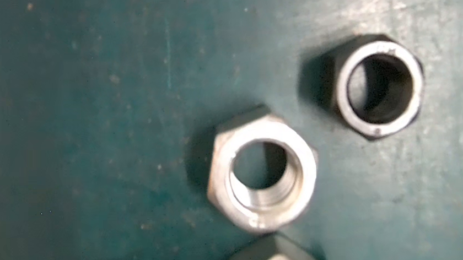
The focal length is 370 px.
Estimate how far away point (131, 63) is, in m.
0.089
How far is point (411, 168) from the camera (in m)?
0.095
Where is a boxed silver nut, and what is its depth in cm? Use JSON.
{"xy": [377, 107], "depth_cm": 9.0}
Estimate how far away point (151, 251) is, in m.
0.094
